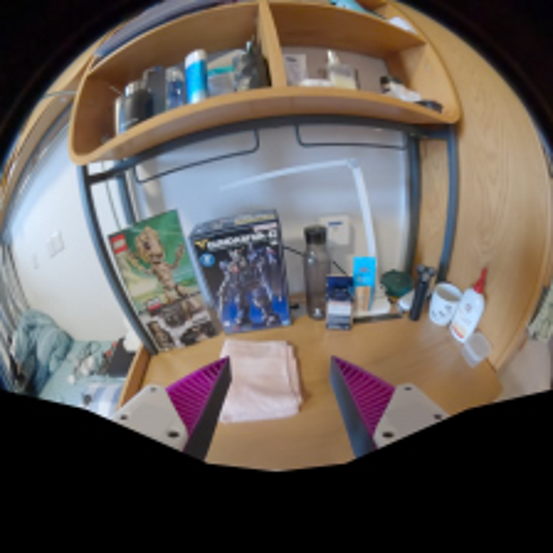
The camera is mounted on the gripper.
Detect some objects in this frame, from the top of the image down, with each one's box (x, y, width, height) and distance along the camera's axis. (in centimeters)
white desk lamp: [220, 158, 170, 158]; 57.8 cm
blue model kit box: [190, 210, 101, 123]; 47.2 cm
dark transparent water bottle: [304, 225, 27, 93]; 52.0 cm
black cylindrical flashlight: [410, 264, 24, 57]; 44.7 cm
white mug: [430, 281, 32, 45]; 44.0 cm
pink folded cloth: [220, 338, 81, 84]; 40.3 cm

